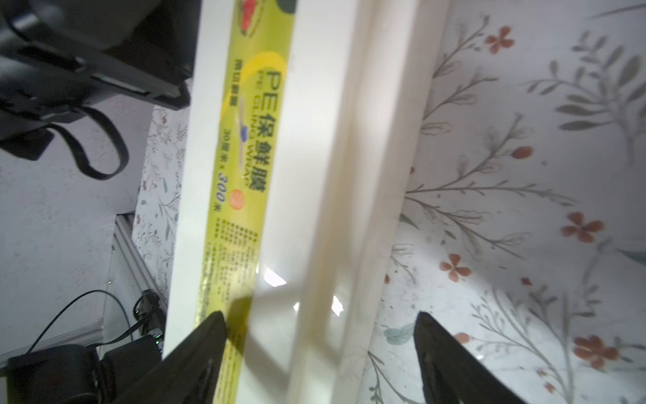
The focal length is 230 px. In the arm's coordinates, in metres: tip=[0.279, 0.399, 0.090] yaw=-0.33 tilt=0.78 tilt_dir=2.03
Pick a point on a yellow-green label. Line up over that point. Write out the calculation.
Yellow-green label: pixel (263, 19)
Spot straight below the gripper: (321, 327)
Offset right in the picture ≈ -0.006 m
Offset up in the picture ≈ 0.110 m
Picture right, in the arm's axes = (cos(yaw), sin(yaw)) = (cos(-0.33), sin(-0.33)) = (0.946, -0.324)
Picture up, in the arm's axes = (-sin(yaw), cos(yaw)) = (0.324, 0.946)
Move = offset right × picture right + offset up × picture up = -0.006 × (0.946, -0.324) + 0.110 × (0.324, 0.946) = (0.030, 0.106) m
Goal = tip + move = (0.279, 0.399) + (0.030, 0.106) = (0.309, 0.505) m
Length of the move = √(0.030² + 0.106²) = 0.110 m
Lined up before the move (within 0.02 m)? 0.110 ≥ 0.02, so no
